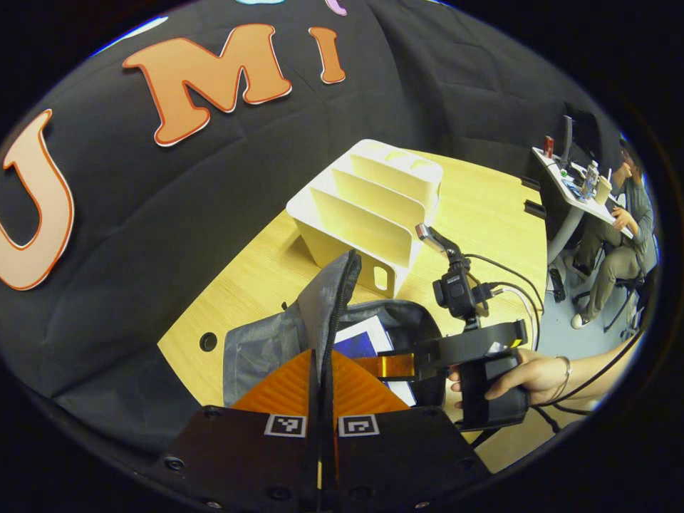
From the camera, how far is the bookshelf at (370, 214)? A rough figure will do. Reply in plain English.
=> The distance between the lens and the bookshelf at (370, 214) is 43 centimeters.
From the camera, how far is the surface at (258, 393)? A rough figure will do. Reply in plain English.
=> The distance between the lens and the surface at (258, 393) is 8 centimeters.
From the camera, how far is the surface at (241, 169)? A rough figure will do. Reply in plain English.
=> The distance between the lens and the surface at (241, 169) is 48 centimeters.
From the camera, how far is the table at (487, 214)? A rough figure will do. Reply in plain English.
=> The distance between the lens and the table at (487, 214) is 59 centimeters.
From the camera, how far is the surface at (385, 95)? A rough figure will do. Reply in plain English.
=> The distance between the lens and the surface at (385, 95) is 68 centimeters.
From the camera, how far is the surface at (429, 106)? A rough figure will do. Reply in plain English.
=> The distance between the lens and the surface at (429, 106) is 89 centimeters.
